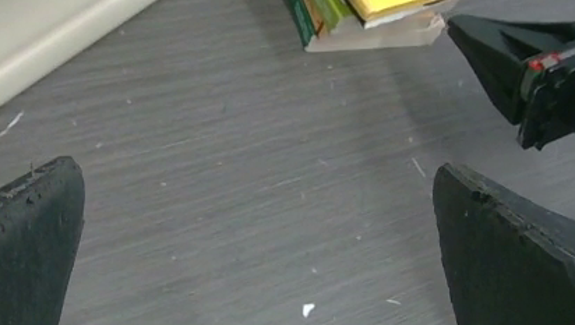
Query: Tell me how far into the scene point (x=448, y=243) sits, measured from the camera.
Result: 0.141 meters
Query: Please report the distance between the lens and point (x=558, y=283).
Result: 0.089 meters
Query: Estimate the distance that separates point (x=341, y=225) and point (x=232, y=115).
Result: 0.118 meters
Query: Which sits further from the lens, point (x=87, y=225) or point (x=232, y=115)?
Result: Point (x=232, y=115)
Query: Estimate the distance from the camera to point (x=341, y=225).
Result: 0.457 meters
Query: ok so point (x=550, y=161) and point (x=161, y=89), which one is further away from the camera in this shot
Result: Point (x=550, y=161)
Query: What is the Euclidean distance between point (x=161, y=89) and point (x=448, y=243)?
Result: 0.351 meters
Query: In three-dimensional space, how far apart are point (x=550, y=161) and point (x=87, y=225)?
Result: 0.395 meters
